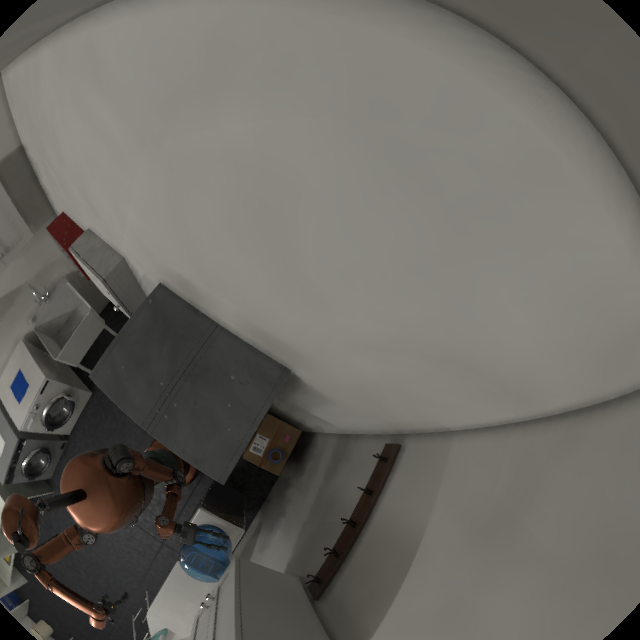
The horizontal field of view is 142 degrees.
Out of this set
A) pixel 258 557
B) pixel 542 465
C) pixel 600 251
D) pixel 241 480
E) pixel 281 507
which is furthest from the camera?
pixel 241 480

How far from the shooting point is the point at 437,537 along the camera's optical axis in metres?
0.422

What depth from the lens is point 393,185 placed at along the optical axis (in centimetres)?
22.4

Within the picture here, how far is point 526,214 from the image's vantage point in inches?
6.67

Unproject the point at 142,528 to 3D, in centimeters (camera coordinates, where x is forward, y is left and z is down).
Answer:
(152.5, 177.9, 209.0)

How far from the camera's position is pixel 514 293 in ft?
0.787

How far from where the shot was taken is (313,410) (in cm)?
127.4

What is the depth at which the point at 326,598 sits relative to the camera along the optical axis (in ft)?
1.665

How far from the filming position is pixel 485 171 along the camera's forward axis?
164 millimetres

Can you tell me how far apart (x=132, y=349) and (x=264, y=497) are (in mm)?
2124

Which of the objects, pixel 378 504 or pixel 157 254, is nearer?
pixel 157 254

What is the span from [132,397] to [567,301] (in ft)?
3.432

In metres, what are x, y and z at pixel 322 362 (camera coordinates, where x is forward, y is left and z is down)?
(0.674, -0.007, 0.112)

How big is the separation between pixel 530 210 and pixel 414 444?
835 mm

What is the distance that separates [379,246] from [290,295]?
229 mm

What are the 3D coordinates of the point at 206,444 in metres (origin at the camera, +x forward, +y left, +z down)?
(0.681, 0.352, 0.386)

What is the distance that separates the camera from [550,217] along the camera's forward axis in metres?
0.155

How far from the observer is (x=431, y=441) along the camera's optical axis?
2.347 ft

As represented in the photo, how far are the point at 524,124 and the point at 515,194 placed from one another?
66mm

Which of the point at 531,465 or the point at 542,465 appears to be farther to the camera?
the point at 531,465

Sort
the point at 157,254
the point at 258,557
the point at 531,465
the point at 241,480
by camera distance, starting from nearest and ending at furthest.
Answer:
the point at 531,465, the point at 157,254, the point at 258,557, the point at 241,480

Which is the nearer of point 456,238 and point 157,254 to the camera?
point 456,238

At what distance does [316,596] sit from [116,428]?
96.92 inches
